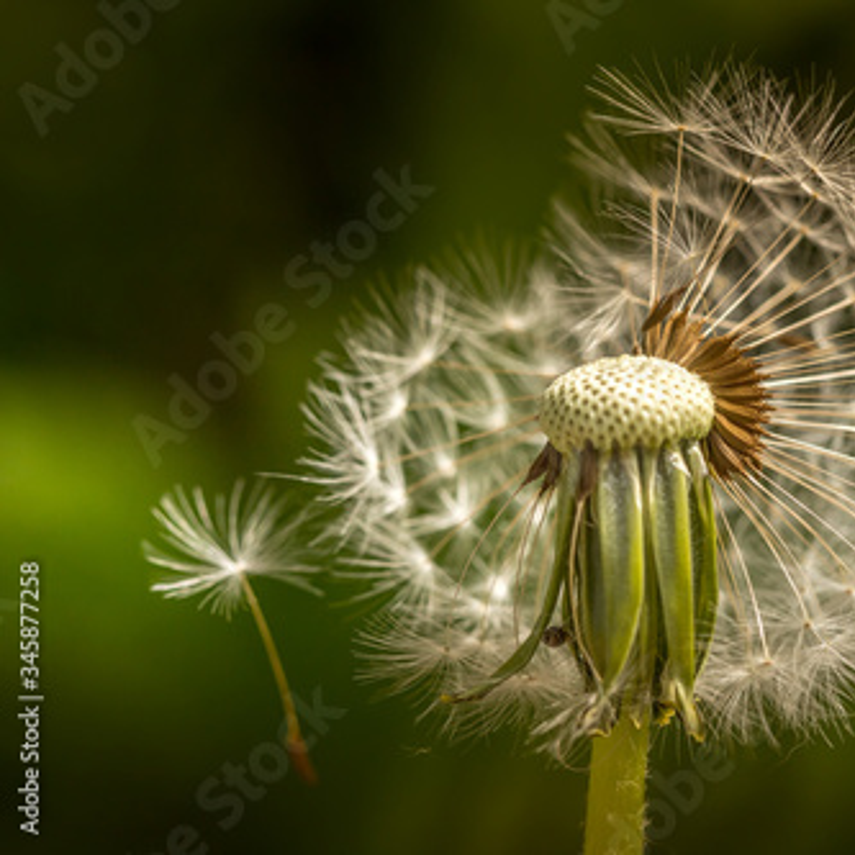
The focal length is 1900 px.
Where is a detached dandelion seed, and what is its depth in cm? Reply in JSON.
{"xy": [232, 566], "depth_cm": 11.7}
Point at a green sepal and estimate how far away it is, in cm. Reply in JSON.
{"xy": [612, 571], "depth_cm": 10.4}
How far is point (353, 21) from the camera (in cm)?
15.8
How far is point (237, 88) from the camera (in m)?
0.157
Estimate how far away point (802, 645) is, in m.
0.122
